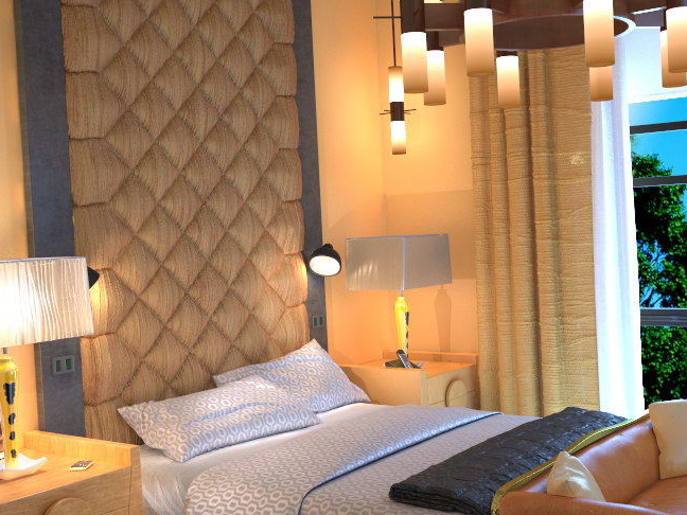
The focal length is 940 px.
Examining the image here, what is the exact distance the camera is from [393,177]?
604 cm

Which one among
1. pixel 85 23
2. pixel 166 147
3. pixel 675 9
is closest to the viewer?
pixel 675 9

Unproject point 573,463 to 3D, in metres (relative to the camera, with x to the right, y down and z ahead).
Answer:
(0.78, 0.70, 3.15)

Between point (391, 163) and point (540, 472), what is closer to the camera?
point (540, 472)

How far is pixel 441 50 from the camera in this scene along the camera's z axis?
3.56 m

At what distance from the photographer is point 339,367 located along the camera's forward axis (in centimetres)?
550

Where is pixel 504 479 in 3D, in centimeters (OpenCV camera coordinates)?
(56, 78, 328)

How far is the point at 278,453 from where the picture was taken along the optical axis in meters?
3.86

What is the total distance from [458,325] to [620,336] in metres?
1.08

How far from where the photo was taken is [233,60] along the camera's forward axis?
16.1ft

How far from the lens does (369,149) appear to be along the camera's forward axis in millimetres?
5990

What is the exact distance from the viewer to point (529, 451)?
3.55 m

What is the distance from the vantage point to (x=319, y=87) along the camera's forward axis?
221 inches

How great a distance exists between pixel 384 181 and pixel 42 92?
2539 millimetres

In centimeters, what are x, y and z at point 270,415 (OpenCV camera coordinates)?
(-33, 73, 438)

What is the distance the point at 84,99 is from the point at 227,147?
872mm

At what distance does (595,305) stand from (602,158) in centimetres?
80

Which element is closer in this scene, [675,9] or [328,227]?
[675,9]

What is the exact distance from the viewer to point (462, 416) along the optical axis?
440 centimetres

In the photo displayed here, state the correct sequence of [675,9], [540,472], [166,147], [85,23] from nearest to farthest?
[675,9] → [540,472] → [85,23] → [166,147]

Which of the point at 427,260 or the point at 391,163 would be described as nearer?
the point at 427,260

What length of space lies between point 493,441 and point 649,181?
2.23 m

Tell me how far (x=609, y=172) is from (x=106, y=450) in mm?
2956
